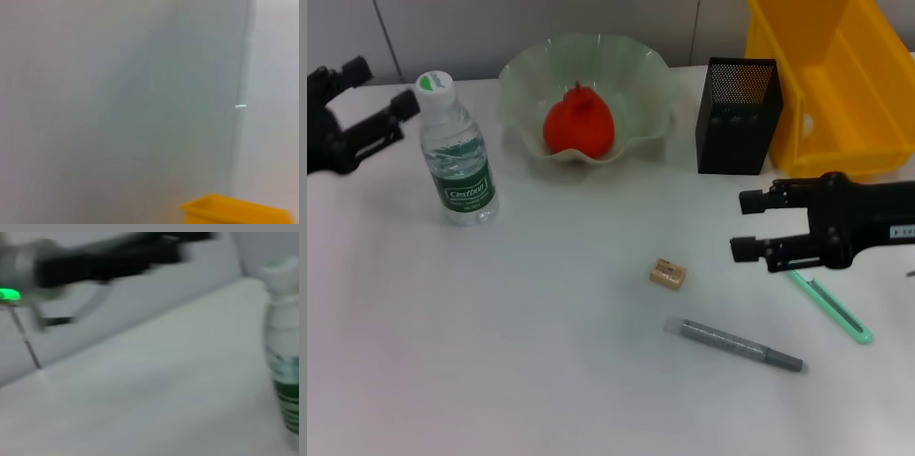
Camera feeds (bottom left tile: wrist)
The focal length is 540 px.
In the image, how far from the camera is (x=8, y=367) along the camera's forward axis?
34.95 inches

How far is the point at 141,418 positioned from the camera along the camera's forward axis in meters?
0.643

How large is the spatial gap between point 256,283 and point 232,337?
0.207 meters

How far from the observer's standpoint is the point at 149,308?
0.952 m

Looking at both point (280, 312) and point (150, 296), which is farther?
point (150, 296)

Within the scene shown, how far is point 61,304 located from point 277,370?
1.701 ft

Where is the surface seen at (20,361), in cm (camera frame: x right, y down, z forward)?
(-20.9, 2.8, 89.3)

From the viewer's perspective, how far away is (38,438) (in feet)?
2.244

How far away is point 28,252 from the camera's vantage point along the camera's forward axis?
1.552 feet

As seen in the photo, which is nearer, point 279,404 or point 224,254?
point 279,404

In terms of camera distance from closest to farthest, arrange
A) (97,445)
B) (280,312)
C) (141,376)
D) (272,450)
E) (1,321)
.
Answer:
(280,312) → (272,450) → (97,445) → (141,376) → (1,321)

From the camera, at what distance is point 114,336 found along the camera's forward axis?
931 mm

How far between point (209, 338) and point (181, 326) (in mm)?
88

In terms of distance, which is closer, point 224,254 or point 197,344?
point 197,344

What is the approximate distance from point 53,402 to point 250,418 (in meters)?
0.314

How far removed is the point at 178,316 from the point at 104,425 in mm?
315

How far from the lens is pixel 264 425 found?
54.4cm

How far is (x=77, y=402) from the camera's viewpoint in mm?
742

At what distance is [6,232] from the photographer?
822mm

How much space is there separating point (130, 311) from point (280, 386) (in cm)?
51.9

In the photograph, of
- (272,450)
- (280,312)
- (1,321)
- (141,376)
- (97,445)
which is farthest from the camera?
(1,321)

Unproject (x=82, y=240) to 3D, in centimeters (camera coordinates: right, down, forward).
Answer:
(-10.8, -16.7, 86.8)

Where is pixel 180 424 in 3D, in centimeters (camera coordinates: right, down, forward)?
(3.4, 9.0, 60.1)
